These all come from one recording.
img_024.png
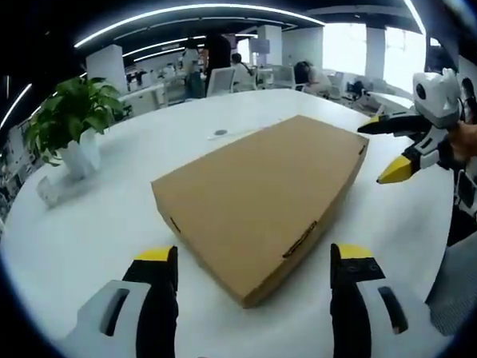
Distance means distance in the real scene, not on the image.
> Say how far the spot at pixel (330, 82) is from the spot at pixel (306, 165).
approx. 372.9 centimeters
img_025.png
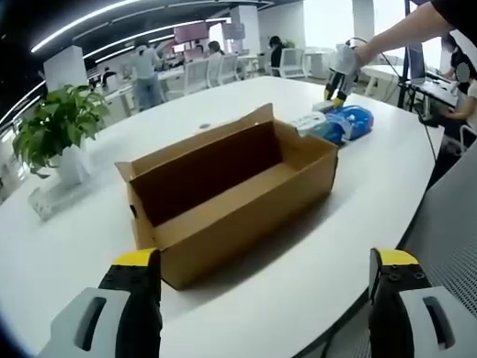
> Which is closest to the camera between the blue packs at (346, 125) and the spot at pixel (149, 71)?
the blue packs at (346, 125)
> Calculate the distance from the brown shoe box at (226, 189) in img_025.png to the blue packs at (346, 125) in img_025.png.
approx. 31.4 centimeters
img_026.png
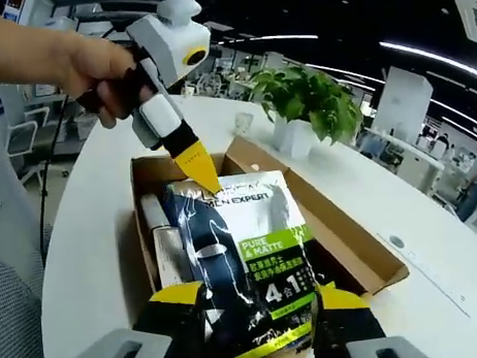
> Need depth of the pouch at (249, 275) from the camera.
approx. 15.5 centimeters
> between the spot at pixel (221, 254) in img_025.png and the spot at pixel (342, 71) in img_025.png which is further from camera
the spot at pixel (342, 71) in img_025.png
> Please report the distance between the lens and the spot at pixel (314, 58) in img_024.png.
approx. 400.8 centimeters
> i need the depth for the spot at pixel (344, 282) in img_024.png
approx. 6.5 centimeters
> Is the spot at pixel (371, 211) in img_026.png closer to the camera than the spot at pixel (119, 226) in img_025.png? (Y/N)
N
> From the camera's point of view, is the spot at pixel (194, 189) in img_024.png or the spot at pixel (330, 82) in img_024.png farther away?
the spot at pixel (330, 82) in img_024.png
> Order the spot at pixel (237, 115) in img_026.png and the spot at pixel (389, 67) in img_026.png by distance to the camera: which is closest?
the spot at pixel (237, 115) in img_026.png
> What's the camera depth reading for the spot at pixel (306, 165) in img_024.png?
approx. 17.4 centimeters
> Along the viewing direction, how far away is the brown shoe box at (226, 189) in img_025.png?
approx. 35.7 centimeters
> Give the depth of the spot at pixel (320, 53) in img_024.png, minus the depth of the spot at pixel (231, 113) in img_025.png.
308.4 centimeters
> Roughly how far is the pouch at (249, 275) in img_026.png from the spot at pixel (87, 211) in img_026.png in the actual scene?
approx. 28.2 centimeters
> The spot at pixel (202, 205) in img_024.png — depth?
approx. 14.2 centimeters
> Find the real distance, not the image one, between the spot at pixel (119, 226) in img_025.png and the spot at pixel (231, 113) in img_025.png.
approx. 52.7 centimeters
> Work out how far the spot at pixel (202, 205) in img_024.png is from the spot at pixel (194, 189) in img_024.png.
approx. 2.4 centimeters
